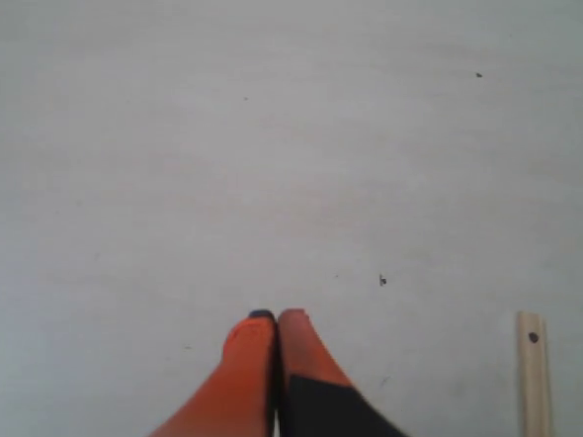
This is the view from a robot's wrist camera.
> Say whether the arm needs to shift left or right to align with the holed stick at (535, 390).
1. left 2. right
2
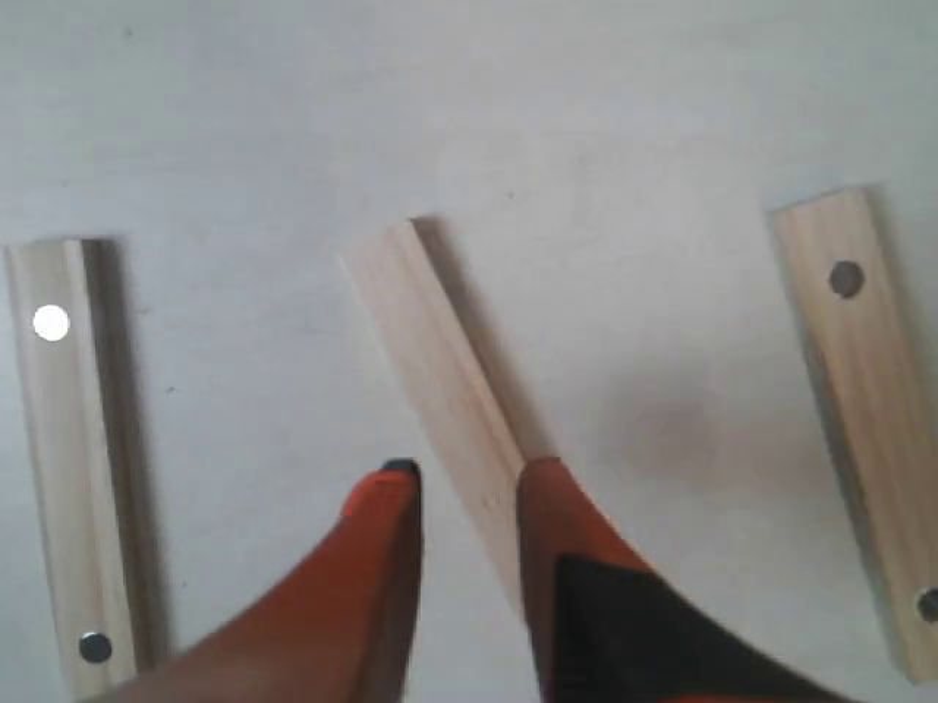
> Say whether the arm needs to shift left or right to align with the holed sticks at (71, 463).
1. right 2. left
2
